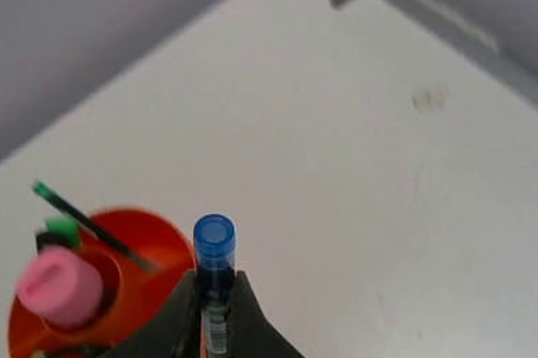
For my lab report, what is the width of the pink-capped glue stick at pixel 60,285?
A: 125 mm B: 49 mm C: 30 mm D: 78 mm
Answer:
B
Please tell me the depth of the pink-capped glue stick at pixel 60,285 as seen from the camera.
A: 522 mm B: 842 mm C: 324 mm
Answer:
C
